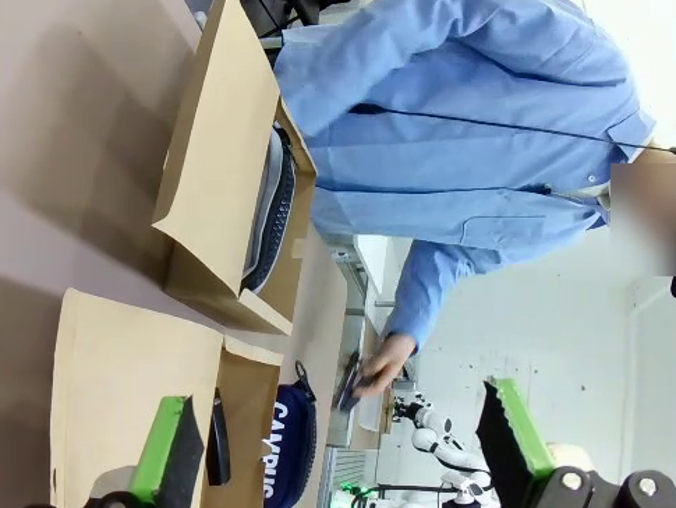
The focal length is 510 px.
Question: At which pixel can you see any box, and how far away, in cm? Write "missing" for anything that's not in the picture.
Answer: (127, 391), 31.3 cm

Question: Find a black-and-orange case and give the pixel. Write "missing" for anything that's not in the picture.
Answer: missing

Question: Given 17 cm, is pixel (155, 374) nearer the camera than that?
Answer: No.

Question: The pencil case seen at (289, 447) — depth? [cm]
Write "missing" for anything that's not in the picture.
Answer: About 76.6 cm from the camera.

